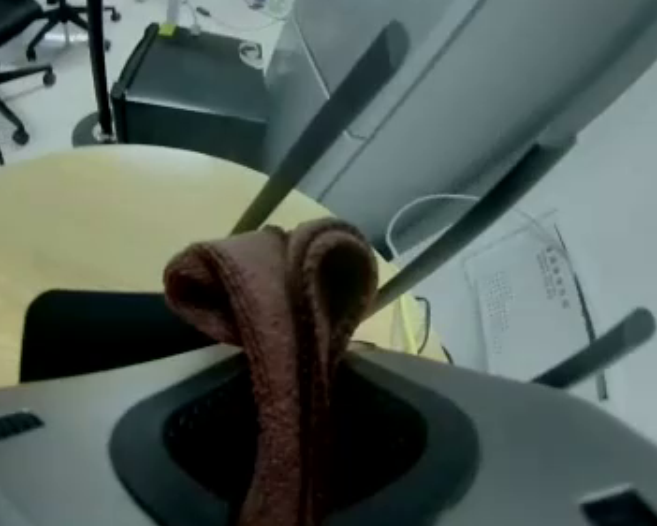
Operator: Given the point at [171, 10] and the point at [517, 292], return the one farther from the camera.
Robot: The point at [171, 10].
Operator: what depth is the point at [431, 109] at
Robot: Approximately 41.9 centimetres.
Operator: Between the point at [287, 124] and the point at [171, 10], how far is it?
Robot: Approximately 78.9 centimetres.
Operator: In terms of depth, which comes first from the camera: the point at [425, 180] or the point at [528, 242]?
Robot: The point at [528, 242].
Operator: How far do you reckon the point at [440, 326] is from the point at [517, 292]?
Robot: Approximately 20.1 centimetres.
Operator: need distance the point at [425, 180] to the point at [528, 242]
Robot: Approximately 32.8 centimetres.
